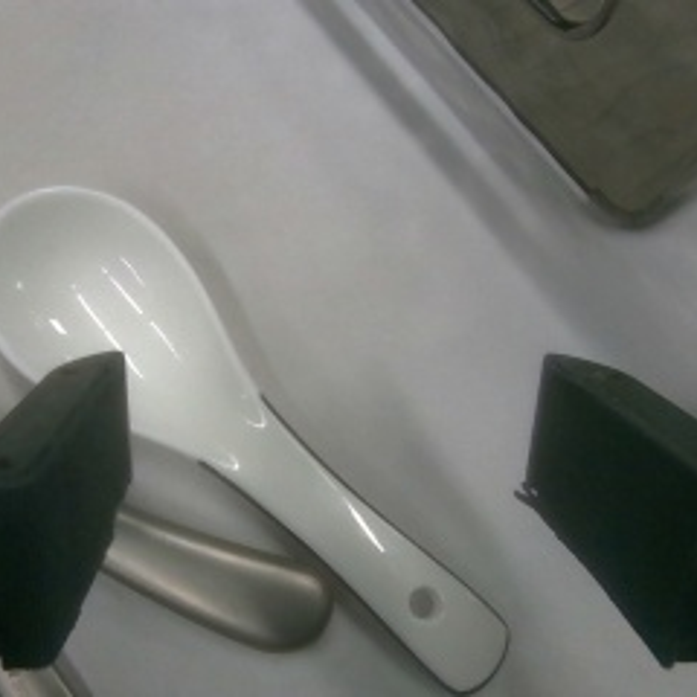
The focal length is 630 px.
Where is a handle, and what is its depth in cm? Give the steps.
Position in the image: (442, 620)
Endpoints: (341, 575), (388, 524)
Span in pixels = √((388 − 341)² + (575 − 524)²) = 69 px
Real span ≈ 1.3 cm
Depth = focal length × real span ÷ span in pixels = 630 × 1.3 ÷ 69 = 11.9 cm
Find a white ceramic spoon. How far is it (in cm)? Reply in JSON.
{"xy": [85, 283], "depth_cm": 13.8}
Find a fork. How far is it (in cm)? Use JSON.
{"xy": [239, 588], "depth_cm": 12.5}
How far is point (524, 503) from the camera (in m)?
0.133
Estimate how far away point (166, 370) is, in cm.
13.4
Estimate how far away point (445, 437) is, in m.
0.138
